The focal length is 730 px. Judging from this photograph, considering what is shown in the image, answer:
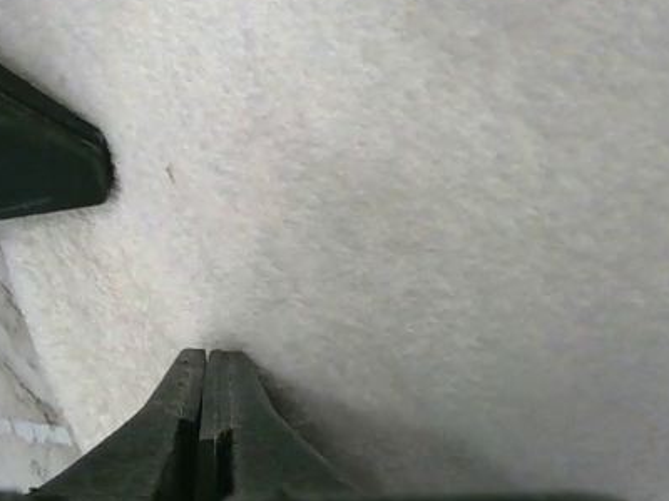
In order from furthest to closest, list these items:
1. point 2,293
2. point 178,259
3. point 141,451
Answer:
point 2,293 → point 178,259 → point 141,451

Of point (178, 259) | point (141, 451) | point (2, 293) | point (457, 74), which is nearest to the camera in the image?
point (141, 451)

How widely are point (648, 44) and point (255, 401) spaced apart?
2.79 inches

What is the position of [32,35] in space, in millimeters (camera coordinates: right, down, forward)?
(-70, -50, 161)

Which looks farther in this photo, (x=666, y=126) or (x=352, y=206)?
(x=352, y=206)

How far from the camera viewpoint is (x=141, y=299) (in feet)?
0.519

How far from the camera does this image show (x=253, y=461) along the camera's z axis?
0.085 metres

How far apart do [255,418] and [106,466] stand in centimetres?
2.5

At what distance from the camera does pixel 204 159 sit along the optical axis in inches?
5.48

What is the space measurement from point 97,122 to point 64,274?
0.041 meters

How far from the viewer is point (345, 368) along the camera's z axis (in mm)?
127

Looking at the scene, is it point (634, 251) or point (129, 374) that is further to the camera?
point (129, 374)

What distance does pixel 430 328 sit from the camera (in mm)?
118

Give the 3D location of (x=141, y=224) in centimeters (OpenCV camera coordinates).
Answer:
(-4.2, -0.6, 15.5)

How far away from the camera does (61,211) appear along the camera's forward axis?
161mm

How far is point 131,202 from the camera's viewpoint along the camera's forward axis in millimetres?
156

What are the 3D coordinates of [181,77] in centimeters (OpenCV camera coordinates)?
(-3.0, -3.3, 13.9)

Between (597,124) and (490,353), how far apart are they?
36 millimetres

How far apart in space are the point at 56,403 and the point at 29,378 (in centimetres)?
1.5

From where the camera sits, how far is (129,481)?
77 millimetres

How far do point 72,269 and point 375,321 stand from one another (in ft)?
0.281

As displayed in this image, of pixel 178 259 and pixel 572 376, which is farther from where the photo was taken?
pixel 178 259

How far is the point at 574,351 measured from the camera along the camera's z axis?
10.6cm
